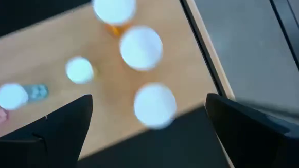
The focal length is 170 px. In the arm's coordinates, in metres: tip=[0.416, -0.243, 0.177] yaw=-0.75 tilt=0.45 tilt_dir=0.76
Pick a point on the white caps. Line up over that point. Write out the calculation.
White caps: pixel (141, 46)
Going straight down, the gripper lands at: (145, 98)
Gap right in the image ≈ -0.005 m
Gap up in the image ≈ 0.054 m
Image right, in the arm's axes = (cos(yaw), sin(yaw)) = (cos(-0.75), sin(-0.75)) = (0.732, -0.682)
Image up, in the arm's axes = (-sin(yaw), cos(yaw)) = (0.682, 0.732)
Move = gap right × image right + gap up × image up = -0.005 × (0.732, -0.682) + 0.054 × (0.682, 0.732) = (0.033, 0.043) m
New position = tip + move = (0.416, -0.243) + (0.033, 0.043) = (0.449, -0.200) m
Distance to move = √(0.033² + 0.043²) = 0.054 m
Lined up to begin with (within 0.02 m)? 0.054 ≥ 0.02, so no
